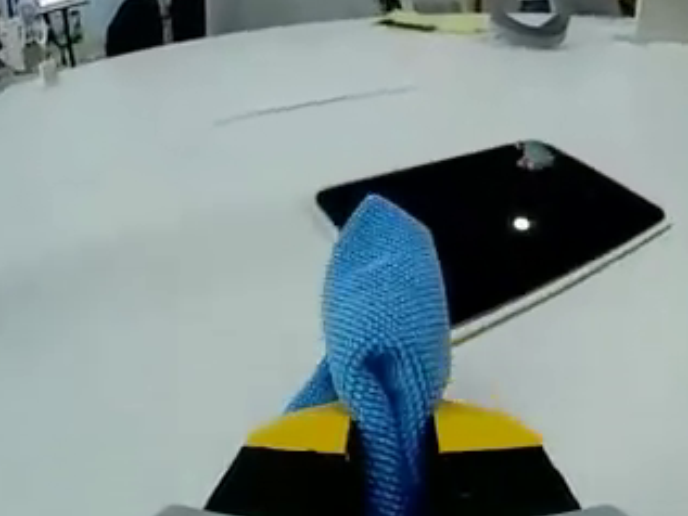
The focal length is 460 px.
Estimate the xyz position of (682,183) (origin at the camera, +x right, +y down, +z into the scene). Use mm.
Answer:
(311, -60, 334)

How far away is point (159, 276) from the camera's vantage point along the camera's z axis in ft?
0.897

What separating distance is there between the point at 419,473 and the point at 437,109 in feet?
1.497

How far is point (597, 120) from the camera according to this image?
457mm

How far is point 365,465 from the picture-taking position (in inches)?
3.63

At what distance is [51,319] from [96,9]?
205.2 cm

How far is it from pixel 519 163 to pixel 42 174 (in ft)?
1.555

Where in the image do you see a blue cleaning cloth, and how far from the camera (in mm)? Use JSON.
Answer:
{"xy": [385, 347], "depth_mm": 108}

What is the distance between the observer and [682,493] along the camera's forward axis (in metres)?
0.135

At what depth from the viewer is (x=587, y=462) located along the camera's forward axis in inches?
6.28

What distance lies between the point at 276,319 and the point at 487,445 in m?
0.171

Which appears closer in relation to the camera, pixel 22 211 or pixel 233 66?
pixel 22 211

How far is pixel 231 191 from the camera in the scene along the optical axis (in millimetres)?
353

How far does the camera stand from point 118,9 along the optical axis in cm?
161.8

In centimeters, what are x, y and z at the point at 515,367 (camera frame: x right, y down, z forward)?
(8.1, 5.5, 20.6)

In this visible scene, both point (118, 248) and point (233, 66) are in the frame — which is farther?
point (233, 66)

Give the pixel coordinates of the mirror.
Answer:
(498, 224)

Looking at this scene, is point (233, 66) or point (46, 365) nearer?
point (46, 365)

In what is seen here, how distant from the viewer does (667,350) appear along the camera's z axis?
198 millimetres
